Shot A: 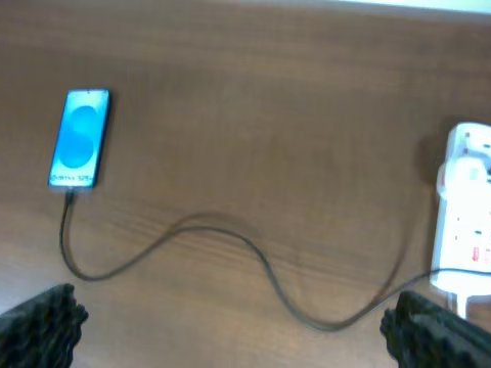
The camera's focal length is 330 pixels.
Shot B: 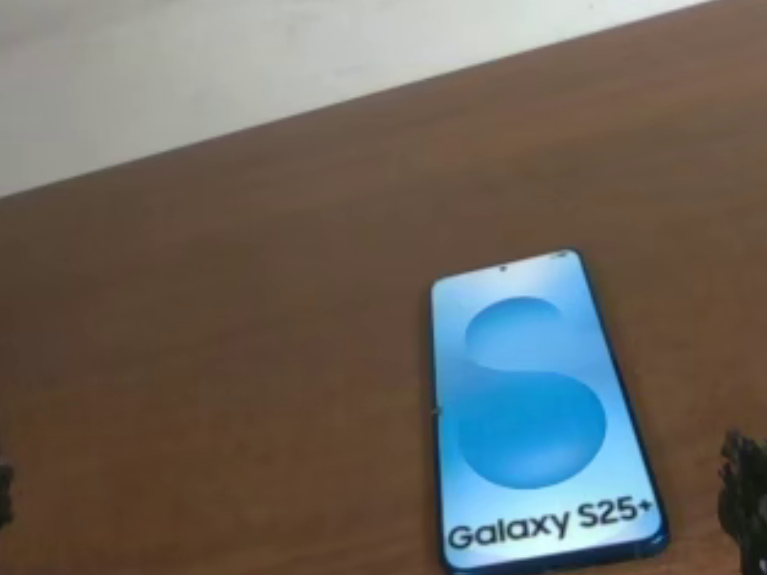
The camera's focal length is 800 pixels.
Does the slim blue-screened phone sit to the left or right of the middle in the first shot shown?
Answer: Left.
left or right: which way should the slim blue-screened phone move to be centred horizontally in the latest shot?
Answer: Left.
